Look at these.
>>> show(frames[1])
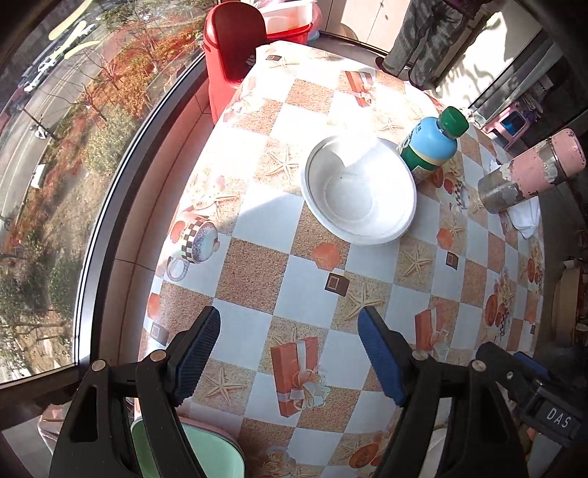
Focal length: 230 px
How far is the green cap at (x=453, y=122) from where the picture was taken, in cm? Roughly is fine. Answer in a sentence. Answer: As far as I can tell, the green cap at (x=453, y=122) is 15 cm from the camera.
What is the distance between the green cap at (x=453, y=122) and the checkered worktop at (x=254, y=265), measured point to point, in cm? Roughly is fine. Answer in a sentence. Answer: The straight-line distance between the green cap at (x=453, y=122) and the checkered worktop at (x=254, y=265) is 26 cm.
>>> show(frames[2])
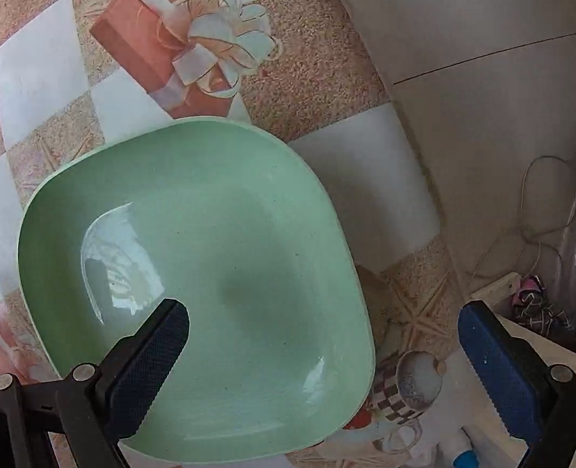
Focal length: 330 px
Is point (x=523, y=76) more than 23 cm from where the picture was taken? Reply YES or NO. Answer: YES
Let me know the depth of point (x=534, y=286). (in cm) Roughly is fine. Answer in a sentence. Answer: The camera sees point (x=534, y=286) at a depth of 53 cm.
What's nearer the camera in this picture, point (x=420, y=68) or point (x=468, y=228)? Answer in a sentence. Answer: Out of point (x=420, y=68) and point (x=468, y=228), closest to the camera is point (x=420, y=68).
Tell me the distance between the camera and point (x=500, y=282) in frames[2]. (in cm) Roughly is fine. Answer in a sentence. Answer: The depth of point (x=500, y=282) in frames[2] is 51 cm.
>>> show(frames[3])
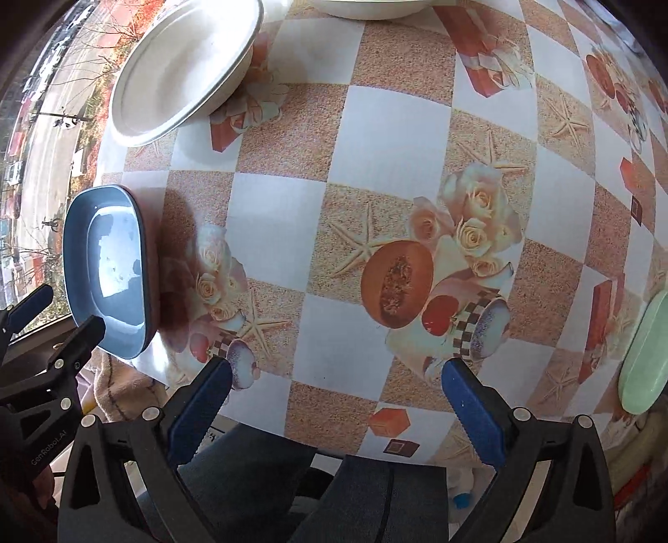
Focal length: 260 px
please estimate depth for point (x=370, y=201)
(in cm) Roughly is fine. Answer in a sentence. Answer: The range from the camera to point (x=370, y=201) is 14 cm.
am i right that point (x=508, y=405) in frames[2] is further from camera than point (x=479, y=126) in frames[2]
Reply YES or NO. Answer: NO
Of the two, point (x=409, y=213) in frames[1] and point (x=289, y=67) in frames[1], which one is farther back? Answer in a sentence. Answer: Between point (x=409, y=213) in frames[1] and point (x=289, y=67) in frames[1], the greater distance from the camera belongs to point (x=289, y=67) in frames[1].
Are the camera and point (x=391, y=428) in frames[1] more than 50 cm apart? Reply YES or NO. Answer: NO
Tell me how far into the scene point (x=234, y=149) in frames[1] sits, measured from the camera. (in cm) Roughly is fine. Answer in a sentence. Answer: From the lens, point (x=234, y=149) in frames[1] is about 26 cm away.
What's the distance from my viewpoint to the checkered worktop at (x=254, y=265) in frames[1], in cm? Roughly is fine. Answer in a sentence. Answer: From the lens, the checkered worktop at (x=254, y=265) in frames[1] is about 24 cm away.
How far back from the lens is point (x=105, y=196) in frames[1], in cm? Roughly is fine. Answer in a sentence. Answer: Measured from the camera, point (x=105, y=196) in frames[1] is 59 cm away.
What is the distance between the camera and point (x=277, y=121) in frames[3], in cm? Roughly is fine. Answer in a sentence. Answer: From where the picture was taken, point (x=277, y=121) in frames[3] is about 13 cm away.
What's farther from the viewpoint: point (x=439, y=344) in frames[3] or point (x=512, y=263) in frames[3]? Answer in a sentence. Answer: Comparing point (x=439, y=344) in frames[3] with point (x=512, y=263) in frames[3], the object at greater depth is point (x=439, y=344) in frames[3].
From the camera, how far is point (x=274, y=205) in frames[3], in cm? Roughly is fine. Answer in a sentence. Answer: Relative to the camera, point (x=274, y=205) in frames[3] sits at a depth of 15 cm.
